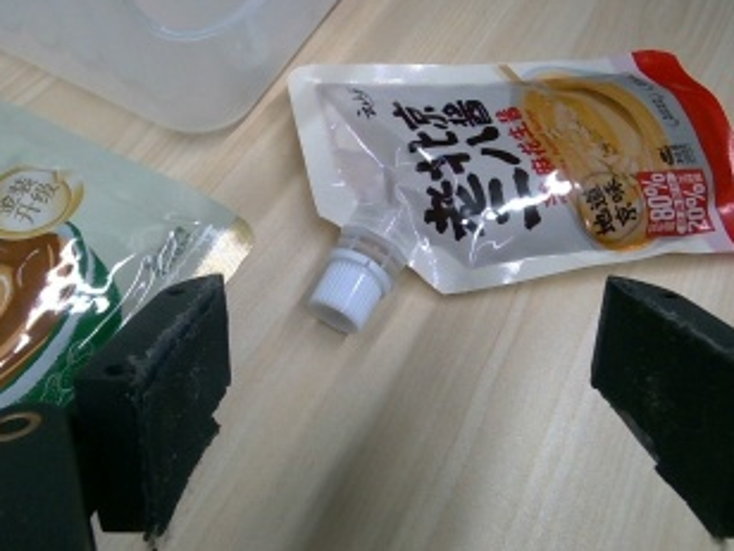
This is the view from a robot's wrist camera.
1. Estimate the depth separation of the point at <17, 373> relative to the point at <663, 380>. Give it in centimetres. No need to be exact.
5
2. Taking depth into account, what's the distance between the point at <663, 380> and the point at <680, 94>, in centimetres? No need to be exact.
16
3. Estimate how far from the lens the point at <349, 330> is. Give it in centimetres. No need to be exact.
15
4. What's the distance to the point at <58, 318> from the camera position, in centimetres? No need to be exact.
14
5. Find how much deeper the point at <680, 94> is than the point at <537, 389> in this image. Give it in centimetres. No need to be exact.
4
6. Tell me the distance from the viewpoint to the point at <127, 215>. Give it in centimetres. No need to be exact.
16
